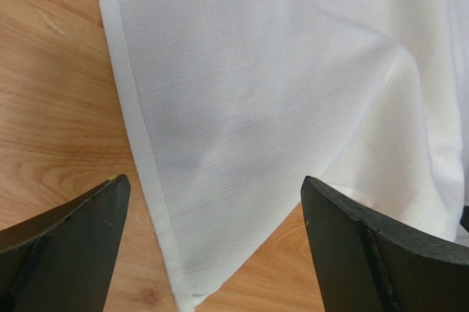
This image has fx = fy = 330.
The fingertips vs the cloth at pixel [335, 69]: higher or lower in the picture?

The fingertips are lower in the picture.

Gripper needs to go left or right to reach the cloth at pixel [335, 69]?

The lateral correction needed for the cloth at pixel [335, 69] is to the right.

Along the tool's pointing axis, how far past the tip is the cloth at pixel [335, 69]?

Only counting the approach direction, the cloth at pixel [335, 69] is forward of the fingertip plane by 10.8 centimetres.

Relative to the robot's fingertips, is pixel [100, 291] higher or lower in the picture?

Pixel [100, 291] is lower in the picture.

